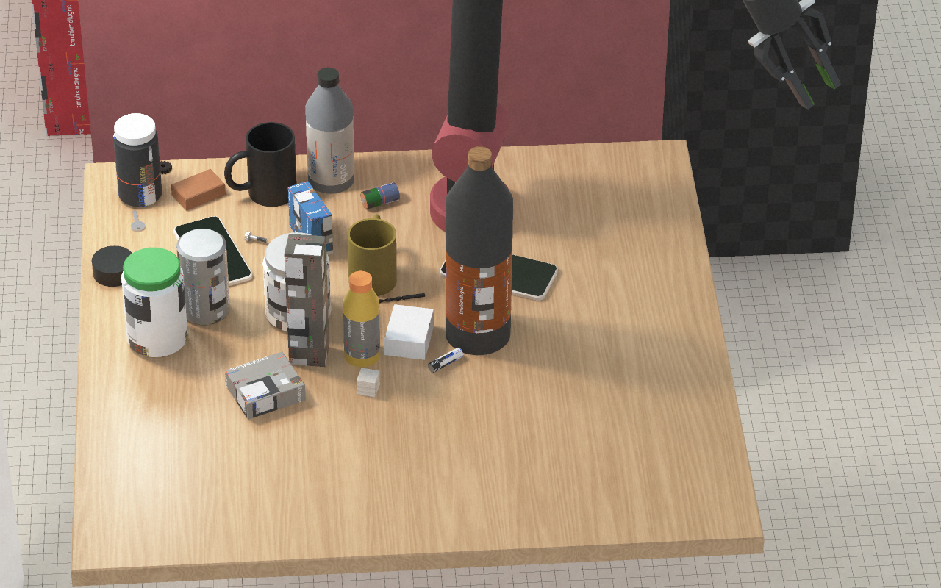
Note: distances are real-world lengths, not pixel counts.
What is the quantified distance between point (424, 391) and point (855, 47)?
151.9cm

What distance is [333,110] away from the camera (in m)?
4.32

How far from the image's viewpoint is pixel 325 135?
4.34 metres

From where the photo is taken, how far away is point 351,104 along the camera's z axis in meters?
4.34

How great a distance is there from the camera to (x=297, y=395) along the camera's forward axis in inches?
160.44

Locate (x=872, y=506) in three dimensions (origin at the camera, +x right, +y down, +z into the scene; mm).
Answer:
(666, 353, 5154)

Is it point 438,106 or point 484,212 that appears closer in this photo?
point 484,212

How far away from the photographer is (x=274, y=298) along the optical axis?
13.619ft

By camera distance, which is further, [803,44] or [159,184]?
[803,44]

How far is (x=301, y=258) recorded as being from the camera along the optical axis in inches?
157.94

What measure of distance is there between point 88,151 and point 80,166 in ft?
0.15

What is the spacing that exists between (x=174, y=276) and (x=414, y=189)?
0.48m

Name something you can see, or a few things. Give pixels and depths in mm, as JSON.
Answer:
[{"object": "battery", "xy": [445, 360], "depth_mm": 4130}, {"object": "box", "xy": [265, 385], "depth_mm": 4067}]

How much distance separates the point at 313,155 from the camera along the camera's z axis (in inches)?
172.08

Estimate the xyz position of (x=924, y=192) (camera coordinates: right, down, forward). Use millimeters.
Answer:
(842, -189, 5764)

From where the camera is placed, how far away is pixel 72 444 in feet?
17.23

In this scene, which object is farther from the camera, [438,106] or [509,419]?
[438,106]

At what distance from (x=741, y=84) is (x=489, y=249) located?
1.43 m
